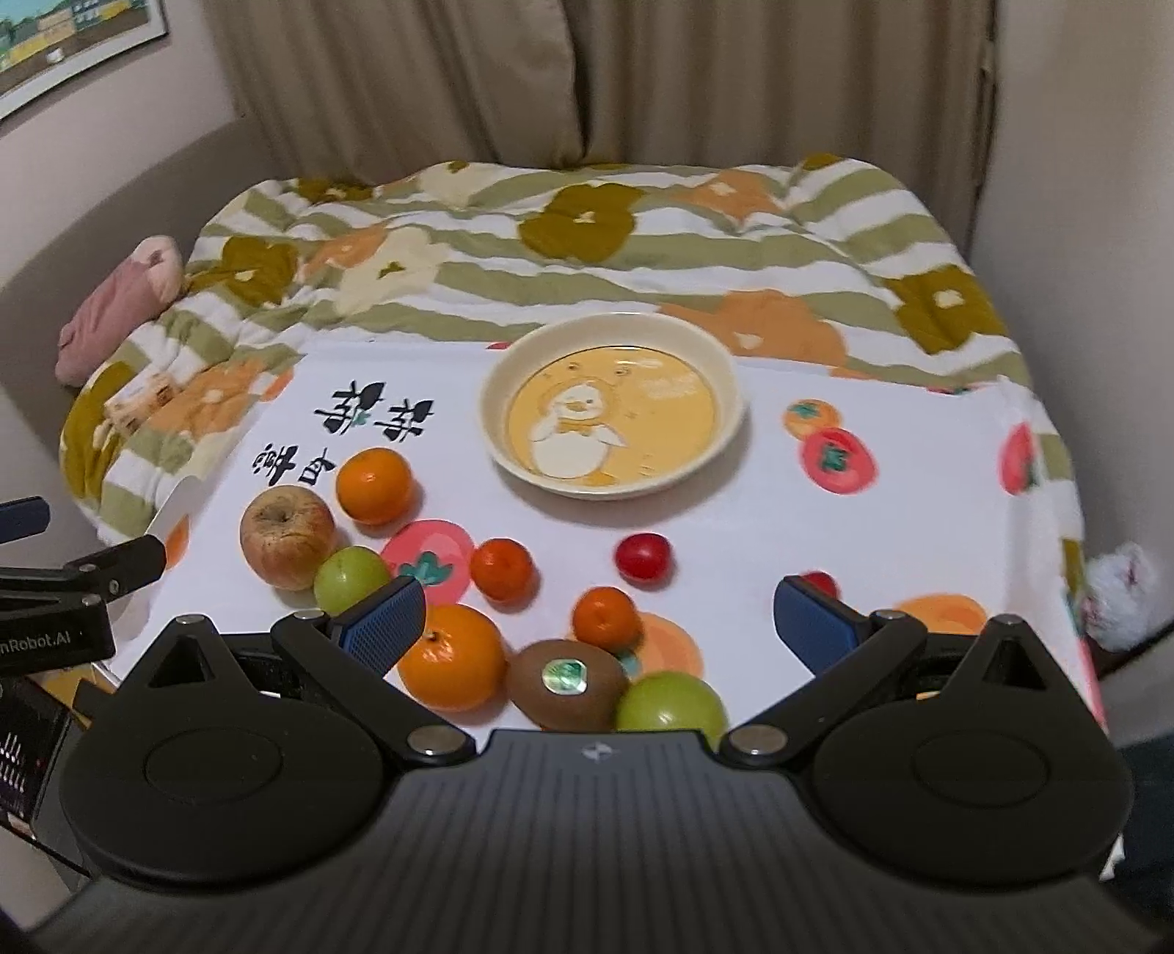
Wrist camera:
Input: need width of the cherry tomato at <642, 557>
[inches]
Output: about 1.4 inches
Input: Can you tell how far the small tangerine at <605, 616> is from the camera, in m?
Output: about 0.284 metres
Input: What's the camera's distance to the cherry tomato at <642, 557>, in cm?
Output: about 31.5 centimetres
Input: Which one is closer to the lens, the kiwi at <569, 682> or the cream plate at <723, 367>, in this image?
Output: the kiwi
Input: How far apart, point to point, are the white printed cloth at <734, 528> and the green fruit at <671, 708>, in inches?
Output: about 5.7 inches
